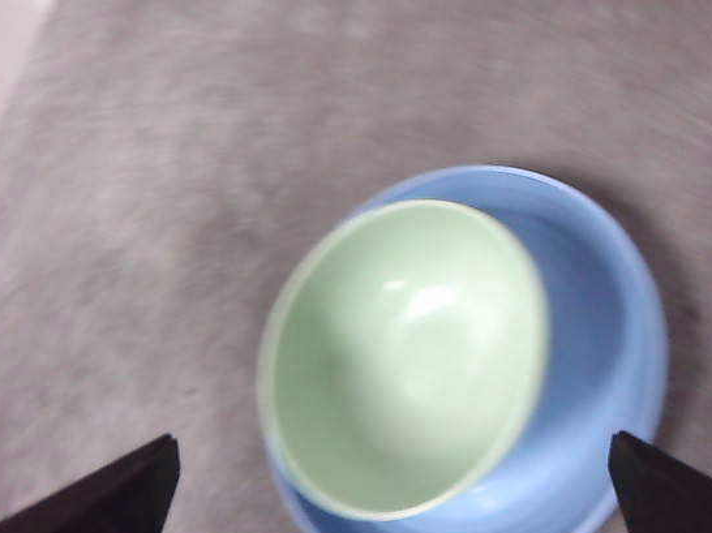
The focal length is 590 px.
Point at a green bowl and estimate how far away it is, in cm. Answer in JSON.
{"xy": [404, 342], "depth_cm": 31.5}
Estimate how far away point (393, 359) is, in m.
0.316
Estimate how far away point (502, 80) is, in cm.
33.1
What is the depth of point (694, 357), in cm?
24.3
